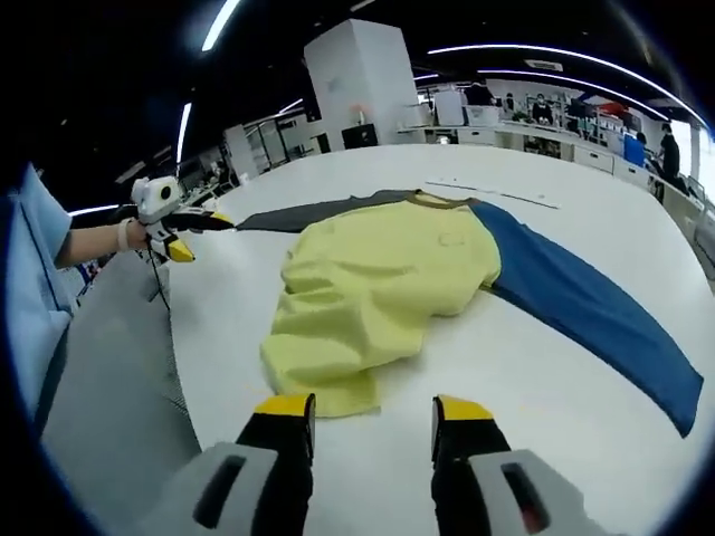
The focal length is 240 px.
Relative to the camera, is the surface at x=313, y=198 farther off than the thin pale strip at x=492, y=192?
Yes

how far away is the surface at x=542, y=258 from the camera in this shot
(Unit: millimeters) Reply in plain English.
From where the picture was taken, the surface at x=542, y=258 is about 211 millimeters away.

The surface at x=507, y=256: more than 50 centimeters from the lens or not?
No

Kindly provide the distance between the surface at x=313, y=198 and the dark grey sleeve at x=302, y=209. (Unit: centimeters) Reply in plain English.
The segment joining the surface at x=313, y=198 and the dark grey sleeve at x=302, y=209 has a length of 7.8 centimeters.

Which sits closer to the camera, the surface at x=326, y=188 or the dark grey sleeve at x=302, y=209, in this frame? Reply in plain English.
Between the dark grey sleeve at x=302, y=209 and the surface at x=326, y=188, the nearer to the camera turns out to be the dark grey sleeve at x=302, y=209.

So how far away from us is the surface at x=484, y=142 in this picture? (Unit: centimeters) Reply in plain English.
Measured from the camera, the surface at x=484, y=142 is 173.4 centimeters away.

